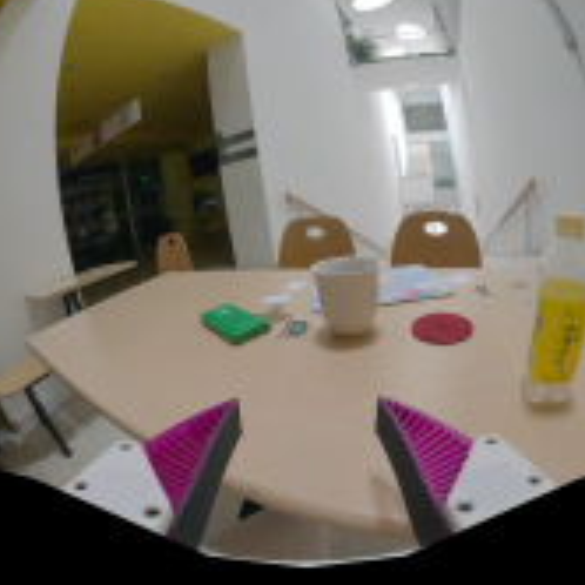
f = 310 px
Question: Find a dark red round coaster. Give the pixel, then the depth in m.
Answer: 442,333, 0.36 meters

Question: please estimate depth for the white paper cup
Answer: approx. 0.37 meters

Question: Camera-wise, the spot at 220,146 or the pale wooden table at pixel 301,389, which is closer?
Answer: the pale wooden table at pixel 301,389

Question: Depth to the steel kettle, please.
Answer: not in frame

